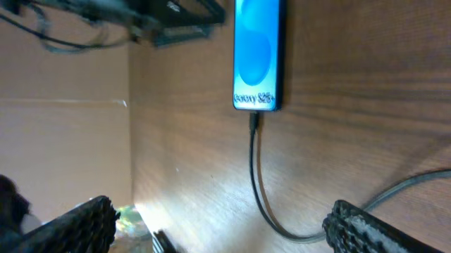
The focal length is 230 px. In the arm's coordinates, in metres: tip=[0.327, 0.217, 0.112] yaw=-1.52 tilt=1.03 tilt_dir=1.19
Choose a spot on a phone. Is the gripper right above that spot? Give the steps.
Phone: at (261, 17)
Spot straight below the gripper: (367, 169)
Offset right in the picture ≈ -0.101 m
Offset up in the picture ≈ 0.137 m
Picture right, in the arm's axes = (cos(yaw), sin(yaw)) = (cos(-1.52), sin(-1.52)) = (0.051, -0.999)
Picture up, in the arm's axes = (-sin(yaw), cos(yaw)) = (0.999, 0.051)
Move = offset right * picture right + offset up * picture up = -0.101 * (0.051, -0.999) + 0.137 * (0.999, 0.051) = (0.132, 0.108) m
Target = tip + move = (0.327, 0.217) + (0.132, 0.108) = (0.459, 0.325) m
Distance to move = sqrt(0.132^2 + 0.108^2) = 0.171 m
Lined up (within 0.02 m)? 0.171 >= 0.02, so no
